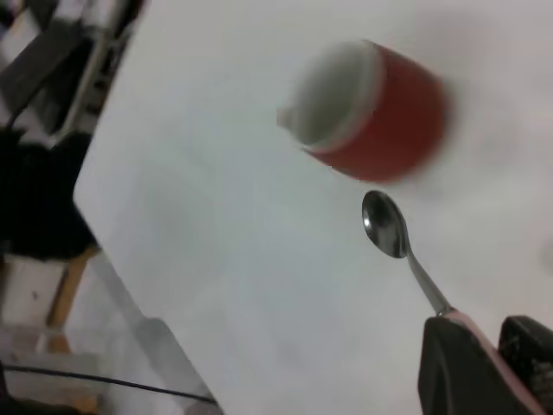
Query: Depth of the pink spoon at pixel <392, 233> from the viewer?
Result: 20.2 centimetres
Query: Which is nearer to us in this shot, the point at <306, 66> or the point at <397, 332>?
Result: The point at <397, 332>
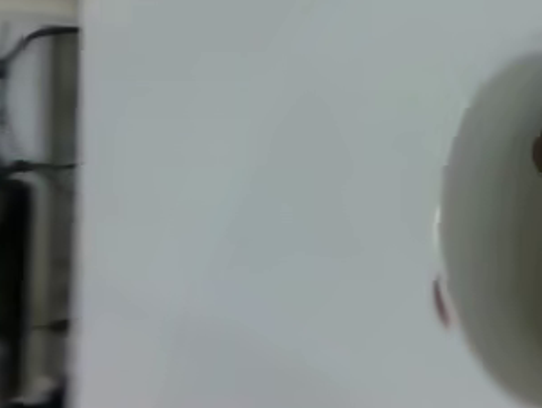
Query: Depth of the point at <13, 58> from the viewer?
Result: 130.9 centimetres
Query: Which is nearer to us in this shot, the point at <198, 137> or the point at <397, 106>?
Result: The point at <397, 106>
